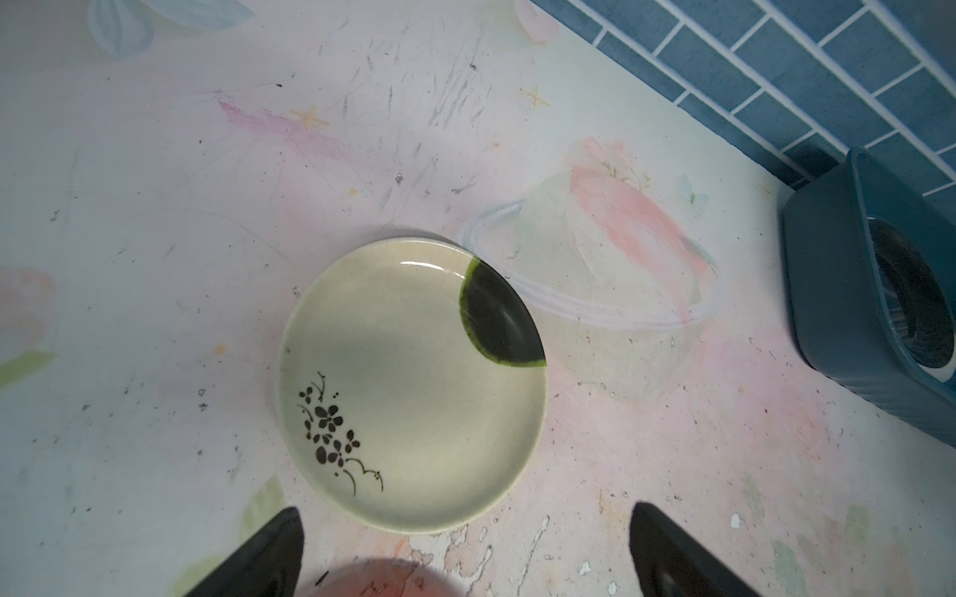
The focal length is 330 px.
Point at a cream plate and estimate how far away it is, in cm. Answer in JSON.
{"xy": [414, 382], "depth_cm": 20.1}
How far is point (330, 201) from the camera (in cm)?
21.2
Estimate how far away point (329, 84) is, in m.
0.23
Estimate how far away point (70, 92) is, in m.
0.18
